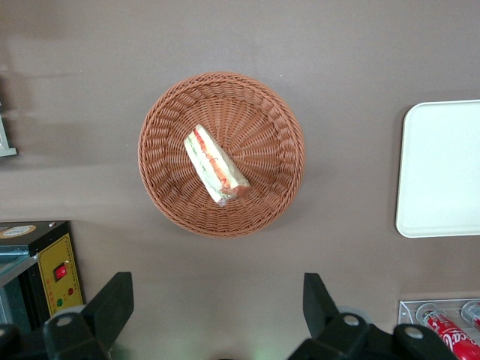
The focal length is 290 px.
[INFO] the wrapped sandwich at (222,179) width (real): 6 cm
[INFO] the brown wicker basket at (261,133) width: 29 cm
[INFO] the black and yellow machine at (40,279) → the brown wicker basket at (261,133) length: 47 cm
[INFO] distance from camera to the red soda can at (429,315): 59 cm
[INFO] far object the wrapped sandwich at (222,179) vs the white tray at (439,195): the white tray
